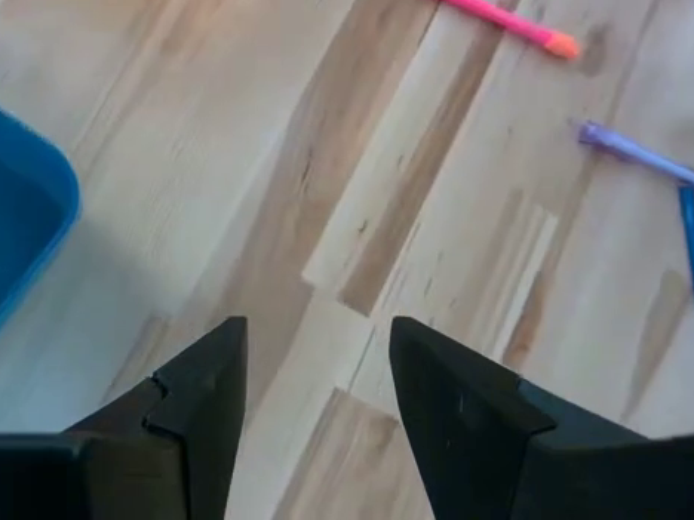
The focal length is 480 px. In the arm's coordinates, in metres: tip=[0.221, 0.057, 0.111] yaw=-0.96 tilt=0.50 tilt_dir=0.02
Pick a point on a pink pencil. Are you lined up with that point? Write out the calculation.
Pink pencil: at (555, 40)
Spot straight below the gripper: (228, 312)
Error right in the image ≈ 0.196 m
Error up in the image ≈ 0.161 m
Image right, in the arm's axes = (cos(yaw), sin(yaw)) = (cos(-0.96), sin(-0.96)) = (0.574, -0.819)
Image up, in the arm's axes = (-sin(yaw), cos(yaw)) = (0.819, 0.574)
Move = error right × image right + error up × image up = 0.196 × (0.574, -0.819) + 0.161 × (0.819, 0.574) = (0.244, -0.068) m
Target = tip + move = (0.221, 0.057) + (0.244, -0.068) = (0.465, -0.011) m
Distance to move = √(0.244² + (-0.068)²) = 0.253 m
Lined up (within 0.02 m)? 0.253 ≥ 0.02, so no
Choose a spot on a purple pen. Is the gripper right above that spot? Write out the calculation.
Purple pen: at (604, 140)
Spot straight below the gripper: (228, 312)
Error right in the image ≈ 0.235 m
Error up in the image ≈ 0.104 m
Image right, in the arm's axes = (cos(yaw), sin(yaw)) = (cos(-0.96), sin(-0.96)) = (0.574, -0.819)
Image up, in the arm's axes = (-sin(yaw), cos(yaw)) = (0.819, 0.574)
Move = error right × image right + error up × image up = 0.235 × (0.574, -0.819) + 0.104 × (0.819, 0.574) = (0.220, -0.133) m
Target = tip + move = (0.221, 0.057) + (0.220, -0.133) = (0.441, -0.076) m
Distance to move = √(0.220² + (-0.133)²) = 0.257 m
Lined up (within 0.02 m)? 0.257 ≥ 0.02, so no
